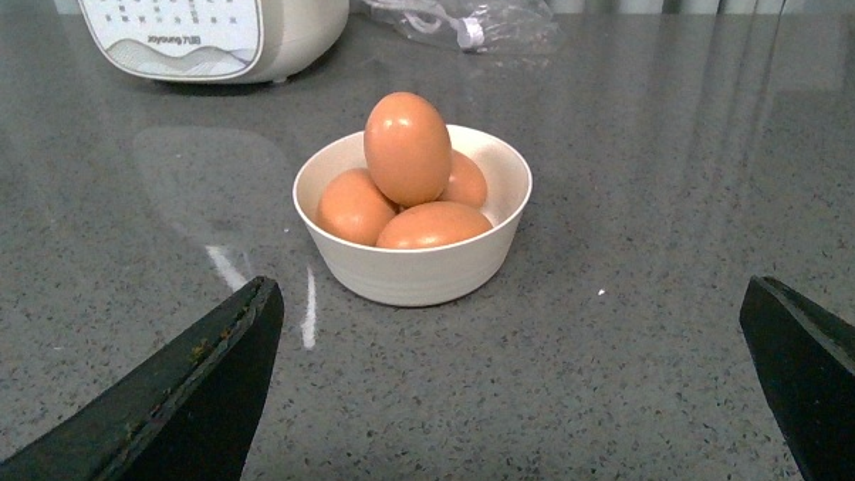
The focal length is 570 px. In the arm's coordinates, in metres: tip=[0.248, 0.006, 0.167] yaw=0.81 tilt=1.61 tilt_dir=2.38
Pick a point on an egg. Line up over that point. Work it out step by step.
Egg: pixel (408, 146)
Going straight down, the gripper lands: below the image
Gap right in the image ≈ -0.032 m
Gap up in the image ≈ 0.159 m
Image right, in the arm's axes = (cos(yaw), sin(yaw)) = (cos(0.81), sin(0.81)) = (0.689, 0.724)
Image up, in the arm's axes = (-sin(yaw), cos(yaw)) = (-0.724, 0.689)
Move = gap right × image right + gap up × image up = -0.032 × (0.689, 0.724) + 0.159 × (-0.724, 0.689) = (-0.137, 0.086) m
Goal = tip + move = (0.248, 0.006) + (-0.137, 0.086) = (0.111, 0.092) m
Length of the move = √((-0.137)² + 0.086²) = 0.162 m
Already lined up (within 0.02 m)? 0.162 ≥ 0.02, so no
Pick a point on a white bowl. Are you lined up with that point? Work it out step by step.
White bowl: pixel (411, 273)
Going straight down, the gripper lands: below the image
Gap right in the image ≈ -0.030 m
Gap up in the image ≈ 0.117 m
Image right, in the arm's axes = (cos(yaw), sin(yaw)) = (cos(0.81), sin(0.81)) = (0.689, 0.724)
Image up, in the arm's axes = (-sin(yaw), cos(yaw)) = (-0.724, 0.689)
Move = gap right × image right + gap up × image up = -0.030 × (0.689, 0.724) + 0.117 × (-0.724, 0.689) = (-0.105, 0.059) m
Goal = tip + move = (0.248, 0.006) + (-0.105, 0.059) = (0.143, 0.065) m
Length of the move = √((-0.105)² + 0.059²) = 0.120 m
Lined up (within 0.02 m)? 0.120 ≥ 0.02, so no
